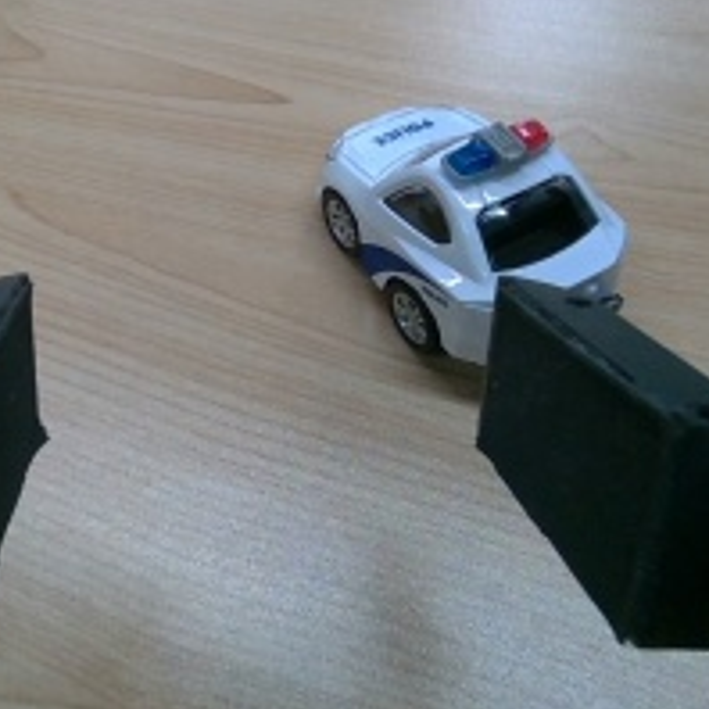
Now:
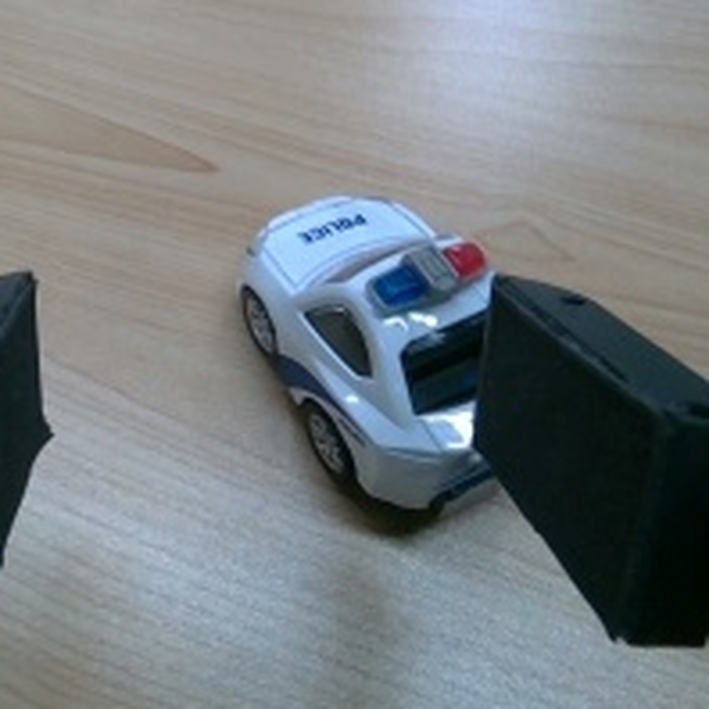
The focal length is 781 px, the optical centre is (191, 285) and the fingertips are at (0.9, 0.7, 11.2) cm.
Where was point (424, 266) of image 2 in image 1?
[493, 140]
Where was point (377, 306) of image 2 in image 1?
[452, 177]
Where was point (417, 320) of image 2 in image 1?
[489, 188]
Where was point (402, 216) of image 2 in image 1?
[467, 118]
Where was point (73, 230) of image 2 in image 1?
[162, 160]
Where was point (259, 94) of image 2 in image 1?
[323, 34]
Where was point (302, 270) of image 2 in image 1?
[379, 165]
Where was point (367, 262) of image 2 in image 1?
[439, 148]
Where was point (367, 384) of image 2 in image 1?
[446, 250]
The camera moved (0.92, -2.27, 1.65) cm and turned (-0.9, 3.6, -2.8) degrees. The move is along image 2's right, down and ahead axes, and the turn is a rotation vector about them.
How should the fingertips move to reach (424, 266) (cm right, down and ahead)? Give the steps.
In image 1: (493, 140)
Lens distortion: small
With the camera's turn undone = (493, 140) rotated by (0.9, -3.6, 2.8) degrees = (445, 144)
Shift in y = 144 − 266 = -122 px
Pixels from centre = 144 − 285 = -141 px
Depth = (focal length × move down − pixels from centre × move ahead) / shift = (781 × (-2.27) − (-141) × 1.65) / (-122) = (-1772.87 − (-232.65)) / (-122) = -1540.22 / (-122) = 12.6 cm
Right of the camera = (x − centre x) × depth / focal length = (424 − 191) × 12.6 / 781 = 3.8 cm
Down from the camera = (y − centre y) × depth / focal length = (266 − 285) × 12.6 / 781 = -0.3 cm
From the fingertips = (right, down, depth) − fingertips = (3.8, -0.3, 12.6) − (0.9, 0.7, 11.2) = (2.9, -1.0, 1.4) cm
If I closed now, would that point be between the fingertips? no
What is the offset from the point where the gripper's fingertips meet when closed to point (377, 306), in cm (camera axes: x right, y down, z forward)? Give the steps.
In image 1: (452, 177)
Lens distortion: small
With the camera's turn undone = (452, 177) rotated by (0.9, -3.6, 2.8) degrees = (404, 178)
Shift in y = 178 − 306 = -128 px
Pixels from centre = 178 − 285 = -107 px
Depth = (focal length × move down − pixels from centre × move ahead) / shift = (781 × (-2.27) − (-107) × 1.65) / (-128) = (-1772.87 − (-176.55)) / (-128) = -1596.32 / (-128) = 12.5 cm
Right of the camera = (x − centre x) × depth / focal length = (377 − 191) × 12.5 / 781 = 3.0 cm
Down from the camera = (y − centre y) × depth / focal length = (306 − 285) × 12.5 / 781 = 0.3 cm
From the fingertips = (right, down, depth) − fingertips = (3.0, 0.3, 12.5) − (0.9, 0.7, 11.2) = (2.1, -0.4, 1.3) cm
If I closed now, would that point be between the fingertips? maybe
